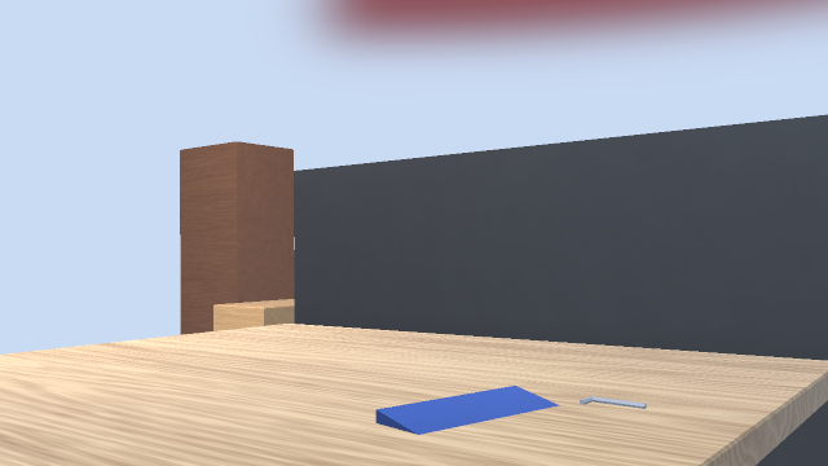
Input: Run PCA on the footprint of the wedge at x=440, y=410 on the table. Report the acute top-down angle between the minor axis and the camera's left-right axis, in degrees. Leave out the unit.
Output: 51
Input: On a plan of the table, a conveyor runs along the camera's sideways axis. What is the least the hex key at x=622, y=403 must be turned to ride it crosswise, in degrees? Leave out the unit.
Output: 48
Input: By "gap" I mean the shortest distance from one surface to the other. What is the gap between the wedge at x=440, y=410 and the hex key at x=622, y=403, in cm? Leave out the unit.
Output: 1.8
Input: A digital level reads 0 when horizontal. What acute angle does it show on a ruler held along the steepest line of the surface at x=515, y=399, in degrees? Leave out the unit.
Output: 12
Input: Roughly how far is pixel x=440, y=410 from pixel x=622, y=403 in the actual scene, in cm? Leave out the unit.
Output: 16.0
